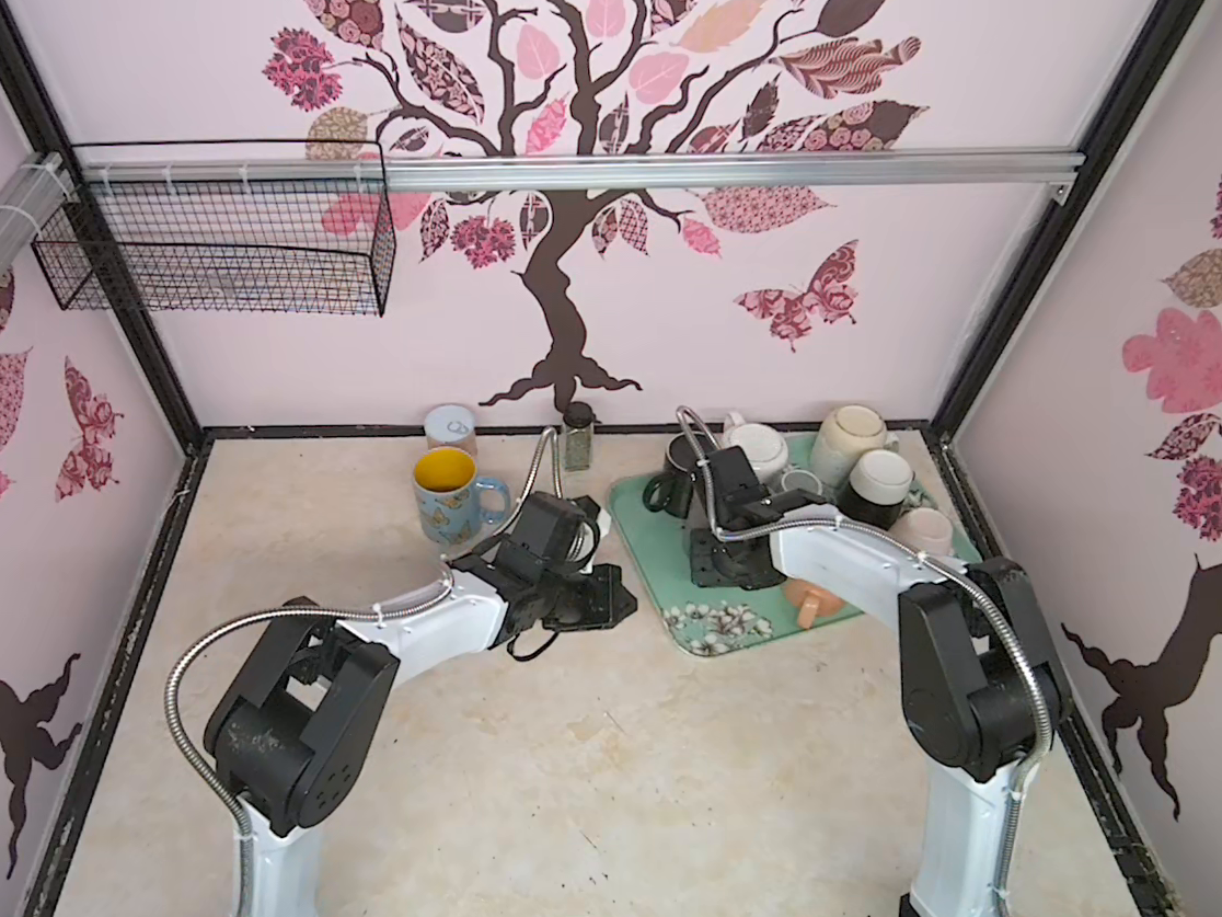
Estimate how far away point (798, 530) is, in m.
0.69
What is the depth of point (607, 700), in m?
0.95
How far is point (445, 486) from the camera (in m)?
1.02
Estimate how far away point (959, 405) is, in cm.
122.2
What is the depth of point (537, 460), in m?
0.77
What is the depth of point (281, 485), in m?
1.16
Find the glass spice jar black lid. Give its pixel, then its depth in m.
(578, 417), 1.129 m
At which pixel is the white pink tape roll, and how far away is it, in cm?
(448, 425), 115.9 cm
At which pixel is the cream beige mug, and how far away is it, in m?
(848, 431), 1.106 m
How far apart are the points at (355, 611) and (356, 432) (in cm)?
73.3
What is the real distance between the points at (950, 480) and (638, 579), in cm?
55.1
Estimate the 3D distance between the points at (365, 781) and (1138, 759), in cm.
87.6
